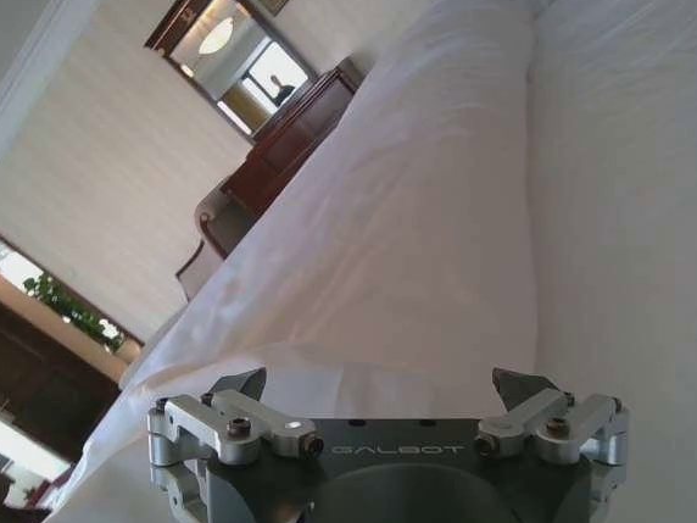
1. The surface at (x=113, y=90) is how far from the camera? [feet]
11.5 feet
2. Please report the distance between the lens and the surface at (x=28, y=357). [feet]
14.9 feet
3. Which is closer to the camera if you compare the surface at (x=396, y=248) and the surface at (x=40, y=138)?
the surface at (x=396, y=248)
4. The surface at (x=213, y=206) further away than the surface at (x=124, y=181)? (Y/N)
N
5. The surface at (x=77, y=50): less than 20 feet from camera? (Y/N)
Y
